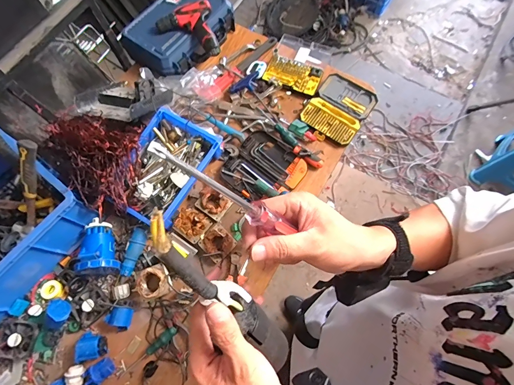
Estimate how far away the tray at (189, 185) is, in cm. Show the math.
Endpoints: (194, 124), (132, 216)
Actual size ≈ 32.2 cm
Size in the image = √((194 - 132)² + (216 - 124)²) = 111 px
Focal length ≈ 300 px
Depth = focal length × actual size / size in the image = 300 × 32.2 / 111 = 87.0 cm
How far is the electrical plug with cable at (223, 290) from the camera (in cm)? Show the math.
Endpoints: (151, 226), (287, 356)
Actual size ≈ 15.6 cm
Size in the image = √((287 - 151)² + (356 - 226)²) = 188 px
Depth = focal length × actual size / size in the image = 300 × 15.6 / 188 = 24.9 cm
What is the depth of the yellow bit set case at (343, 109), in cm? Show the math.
Endpoints: (357, 84), (322, 134)
Actual size ≈ 20.2 cm
Size in the image = √((357 - 322)² + (134 - 84)²) = 61 px
Depth = focal length × actual size / size in the image = 300 × 20.2 / 61 = 99.3 cm
